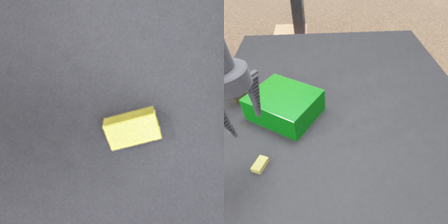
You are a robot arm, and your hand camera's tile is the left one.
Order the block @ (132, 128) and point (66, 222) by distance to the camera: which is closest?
the block @ (132, 128)

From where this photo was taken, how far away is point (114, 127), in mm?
Looks like 243 millimeters.

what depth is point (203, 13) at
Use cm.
Approximately 21.1 centimeters.

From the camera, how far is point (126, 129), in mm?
Looks like 243 millimeters.

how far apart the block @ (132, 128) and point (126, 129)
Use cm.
Estimated: 0.5 centimeters.

